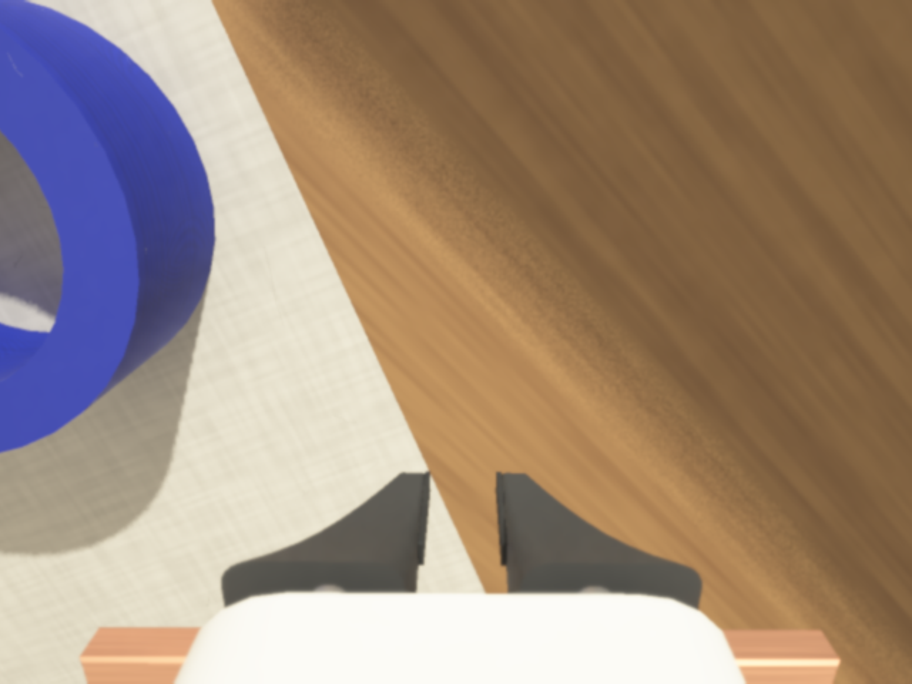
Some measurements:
**Compute the distance along the gripper's forward axis from the finger tips to the roll of tape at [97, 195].
Options: 1.4 centimetres | 2.5 centimetres**
2.5 centimetres

**Would the hand remain short of point [704, 16] following a 20 centimetres forward move along its axis?
Options: Yes | No**
No

**Estimate the camera's range to point [777, 423].
Options: 13.8 centimetres | 21.2 centimetres**
21.2 centimetres

